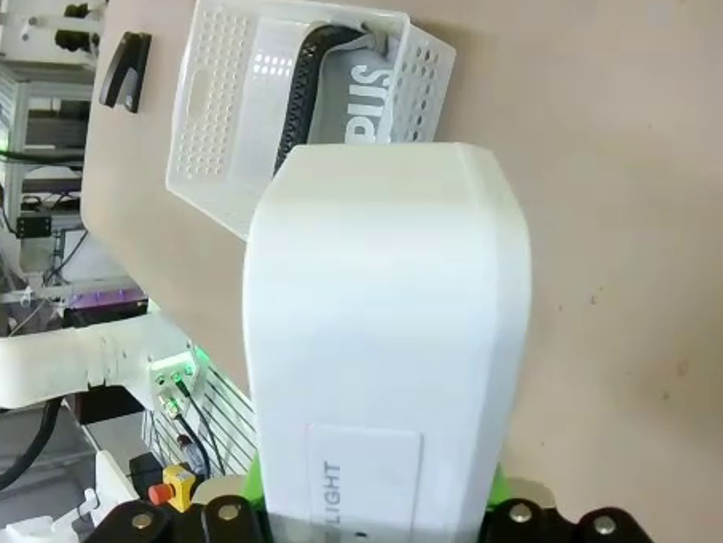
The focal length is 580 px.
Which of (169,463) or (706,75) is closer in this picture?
(706,75)

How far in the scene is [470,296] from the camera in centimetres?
8.4

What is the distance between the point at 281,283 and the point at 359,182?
0.02m

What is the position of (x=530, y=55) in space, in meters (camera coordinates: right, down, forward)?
(0.121, -0.153, 0.380)

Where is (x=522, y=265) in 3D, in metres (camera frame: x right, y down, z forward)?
(0.025, -0.001, 0.087)

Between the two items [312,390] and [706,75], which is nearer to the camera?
[312,390]

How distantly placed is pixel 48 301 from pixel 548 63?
2.54 m

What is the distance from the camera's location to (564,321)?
0.39 meters

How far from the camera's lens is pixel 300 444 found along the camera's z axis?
0.322ft

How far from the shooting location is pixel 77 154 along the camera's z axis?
7.010 feet

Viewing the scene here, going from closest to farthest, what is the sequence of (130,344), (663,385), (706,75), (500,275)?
(500,275)
(706,75)
(663,385)
(130,344)

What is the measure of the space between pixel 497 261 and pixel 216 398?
95.0 centimetres

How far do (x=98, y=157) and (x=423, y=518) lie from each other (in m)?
0.97

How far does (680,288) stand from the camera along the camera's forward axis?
32.5cm

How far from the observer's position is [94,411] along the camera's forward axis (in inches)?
91.49

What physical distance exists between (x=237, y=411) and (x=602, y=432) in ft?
2.24

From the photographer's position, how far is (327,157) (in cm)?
10.6

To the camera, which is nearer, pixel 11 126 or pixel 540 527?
pixel 540 527

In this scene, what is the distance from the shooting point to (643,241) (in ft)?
1.12

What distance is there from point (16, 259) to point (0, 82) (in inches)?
30.61

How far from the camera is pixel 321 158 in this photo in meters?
0.10

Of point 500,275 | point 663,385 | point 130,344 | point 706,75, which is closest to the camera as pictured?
point 500,275

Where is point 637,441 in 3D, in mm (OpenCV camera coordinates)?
(188, 115, 351)
